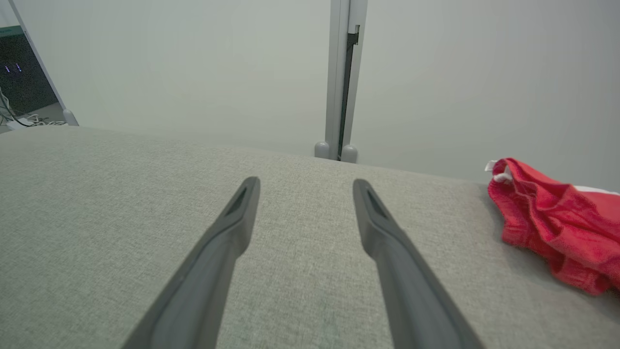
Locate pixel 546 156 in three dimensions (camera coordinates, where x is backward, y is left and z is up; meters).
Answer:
(-0.458, -0.480, 0.029)

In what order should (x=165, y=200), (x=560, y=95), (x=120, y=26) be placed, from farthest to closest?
(x=120, y=26), (x=560, y=95), (x=165, y=200)

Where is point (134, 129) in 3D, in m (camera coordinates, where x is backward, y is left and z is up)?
(-0.759, 0.567, 0.137)

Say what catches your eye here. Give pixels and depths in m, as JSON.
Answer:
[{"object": "garment", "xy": [547, 218], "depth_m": 0.161}, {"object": "grey post", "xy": [338, 77], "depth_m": 0.501}]

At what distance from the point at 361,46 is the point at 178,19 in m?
0.414

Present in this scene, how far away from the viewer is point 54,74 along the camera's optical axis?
73.2 cm

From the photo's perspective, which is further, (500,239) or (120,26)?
(120,26)

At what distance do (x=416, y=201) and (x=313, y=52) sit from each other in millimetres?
381

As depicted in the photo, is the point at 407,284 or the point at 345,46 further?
the point at 345,46

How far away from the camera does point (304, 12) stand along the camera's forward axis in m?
0.450

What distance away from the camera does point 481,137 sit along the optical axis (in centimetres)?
47.7

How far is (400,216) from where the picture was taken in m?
0.218

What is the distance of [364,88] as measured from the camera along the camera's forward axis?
49.4cm

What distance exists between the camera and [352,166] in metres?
0.310

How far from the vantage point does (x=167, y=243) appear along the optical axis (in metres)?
0.184

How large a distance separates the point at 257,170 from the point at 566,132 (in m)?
0.574

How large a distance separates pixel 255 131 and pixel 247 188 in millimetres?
556

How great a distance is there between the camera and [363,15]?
0.428m
